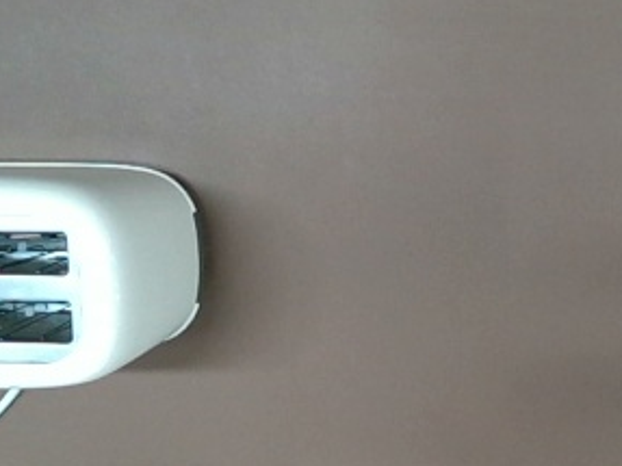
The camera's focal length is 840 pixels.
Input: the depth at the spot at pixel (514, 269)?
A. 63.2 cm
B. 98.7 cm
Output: A
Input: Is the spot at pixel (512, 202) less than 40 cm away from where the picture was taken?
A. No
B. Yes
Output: A
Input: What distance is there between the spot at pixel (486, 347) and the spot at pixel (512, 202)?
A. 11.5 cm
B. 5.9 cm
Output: A
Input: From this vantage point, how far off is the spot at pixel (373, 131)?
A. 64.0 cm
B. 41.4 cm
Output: A
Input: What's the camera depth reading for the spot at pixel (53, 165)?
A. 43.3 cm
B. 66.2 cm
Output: B
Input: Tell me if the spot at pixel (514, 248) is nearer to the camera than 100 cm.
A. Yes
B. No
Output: A
